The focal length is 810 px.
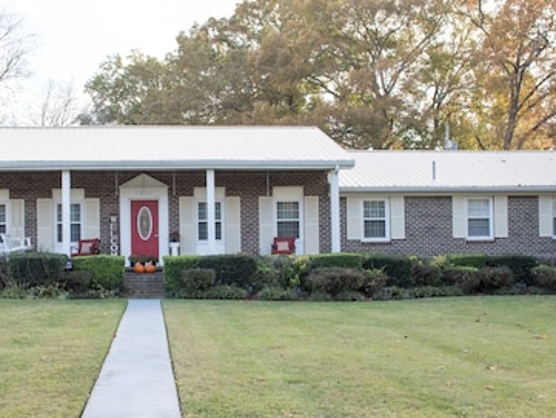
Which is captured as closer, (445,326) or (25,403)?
(25,403)

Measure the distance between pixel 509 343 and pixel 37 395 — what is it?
255 inches

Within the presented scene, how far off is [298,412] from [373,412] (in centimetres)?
62

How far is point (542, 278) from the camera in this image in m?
20.9

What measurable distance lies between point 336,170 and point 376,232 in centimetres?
361

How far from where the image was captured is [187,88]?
38528mm

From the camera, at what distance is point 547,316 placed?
1493 cm

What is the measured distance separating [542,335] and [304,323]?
12.2ft

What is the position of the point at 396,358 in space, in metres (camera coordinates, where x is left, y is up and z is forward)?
(-1.37, -1.72, 9.51)

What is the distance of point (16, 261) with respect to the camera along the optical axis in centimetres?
1897

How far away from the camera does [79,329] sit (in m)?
12.2

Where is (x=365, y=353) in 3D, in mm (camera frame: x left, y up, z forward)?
(-1052, -1740, 9873)

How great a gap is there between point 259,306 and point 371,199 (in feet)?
29.1

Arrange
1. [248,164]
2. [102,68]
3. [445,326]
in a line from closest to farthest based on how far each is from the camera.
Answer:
[445,326], [248,164], [102,68]

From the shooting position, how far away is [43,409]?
21.9 ft

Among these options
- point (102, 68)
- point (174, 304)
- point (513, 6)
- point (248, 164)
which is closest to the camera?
point (174, 304)

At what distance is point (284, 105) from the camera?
124 ft

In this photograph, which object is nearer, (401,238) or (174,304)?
(174,304)

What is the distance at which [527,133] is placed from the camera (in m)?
36.8

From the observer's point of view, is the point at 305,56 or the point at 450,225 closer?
the point at 450,225

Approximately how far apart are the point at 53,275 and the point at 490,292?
10808 millimetres

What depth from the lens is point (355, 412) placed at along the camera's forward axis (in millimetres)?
6740

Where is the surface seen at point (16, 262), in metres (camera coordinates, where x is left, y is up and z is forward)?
(6.22, -1.28, 18.95)
